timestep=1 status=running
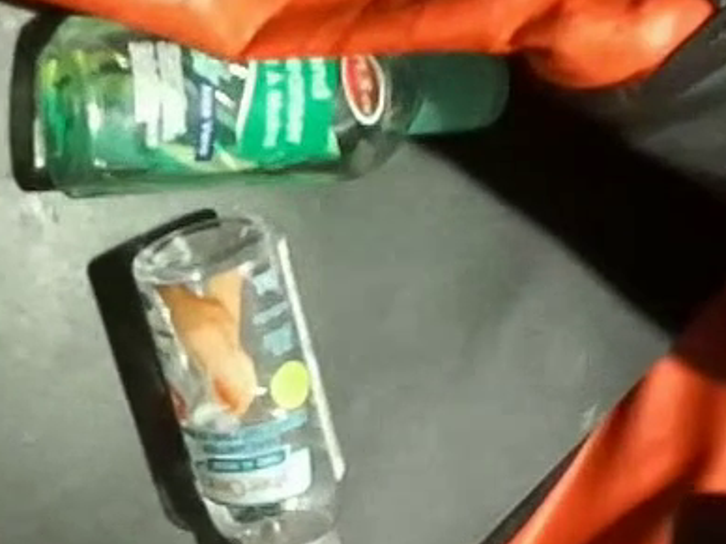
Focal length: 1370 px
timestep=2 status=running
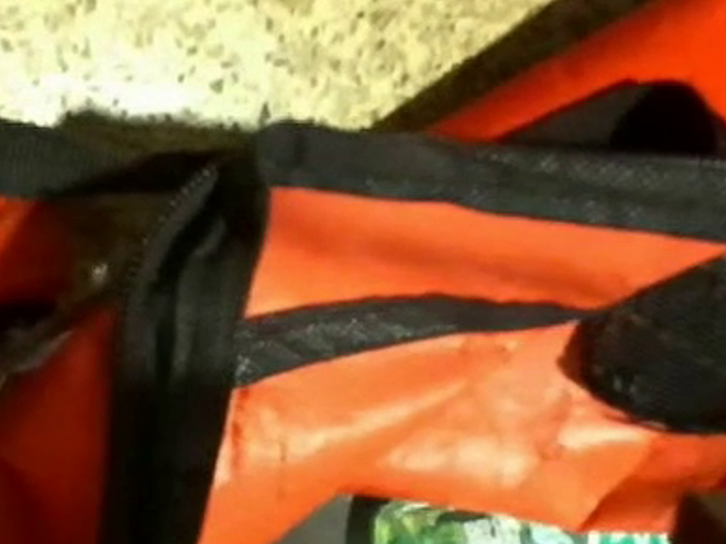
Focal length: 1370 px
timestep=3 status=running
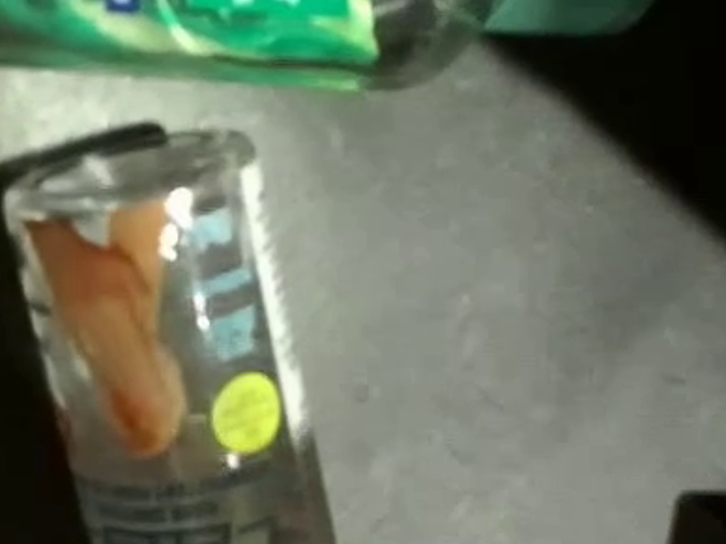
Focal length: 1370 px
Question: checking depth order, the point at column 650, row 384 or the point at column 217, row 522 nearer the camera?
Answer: The point at column 217, row 522 is the nearer one.

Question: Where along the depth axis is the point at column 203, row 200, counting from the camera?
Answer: Around 17cm.

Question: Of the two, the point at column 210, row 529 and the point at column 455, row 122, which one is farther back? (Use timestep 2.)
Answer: The point at column 455, row 122, I'd say.

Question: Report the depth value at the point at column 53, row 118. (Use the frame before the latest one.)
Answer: That's 29cm.

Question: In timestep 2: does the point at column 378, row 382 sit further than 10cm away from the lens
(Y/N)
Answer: Y

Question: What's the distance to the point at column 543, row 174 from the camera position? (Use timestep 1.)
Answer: Estimated at 39cm.

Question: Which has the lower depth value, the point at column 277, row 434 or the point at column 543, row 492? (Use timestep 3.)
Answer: Going with the point at column 277, row 434.

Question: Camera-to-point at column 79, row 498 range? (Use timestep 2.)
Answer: Roughly 22cm from the viewpoint.

